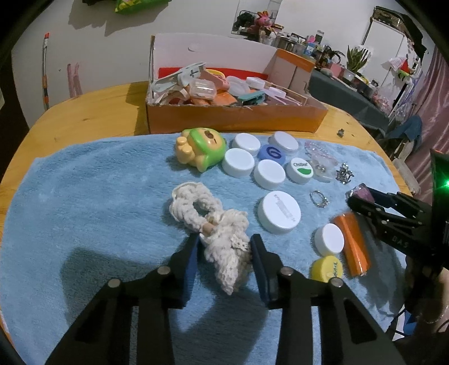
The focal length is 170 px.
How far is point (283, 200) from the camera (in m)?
0.146
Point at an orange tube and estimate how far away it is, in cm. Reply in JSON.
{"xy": [352, 243], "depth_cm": 13.1}
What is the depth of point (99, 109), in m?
0.212
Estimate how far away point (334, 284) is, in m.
0.062
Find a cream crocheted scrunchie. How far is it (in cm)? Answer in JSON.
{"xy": [213, 227], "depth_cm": 11.4}
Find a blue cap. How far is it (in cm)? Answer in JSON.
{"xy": [271, 154], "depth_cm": 18.3}
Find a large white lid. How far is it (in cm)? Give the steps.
Location: (279, 212)
Edge pixels: (264, 196), (292, 229)
Size in the image = √((292 - 264)² + (229 - 196)²) = 43 px
True size ≈ 3.7 cm
Depth = focal length · true size / size in the image = 170 · 3.7 / 43 = 14.6 cm
